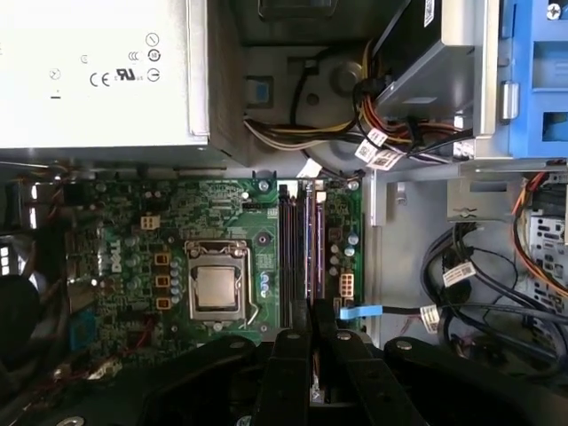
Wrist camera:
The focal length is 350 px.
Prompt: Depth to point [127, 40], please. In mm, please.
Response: 137

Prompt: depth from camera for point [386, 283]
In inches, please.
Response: 12.1

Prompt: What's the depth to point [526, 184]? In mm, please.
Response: 228

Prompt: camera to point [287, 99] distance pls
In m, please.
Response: 0.288

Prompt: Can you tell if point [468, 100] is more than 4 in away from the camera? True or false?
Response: True.

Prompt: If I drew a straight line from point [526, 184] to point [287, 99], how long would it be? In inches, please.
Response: 7.2

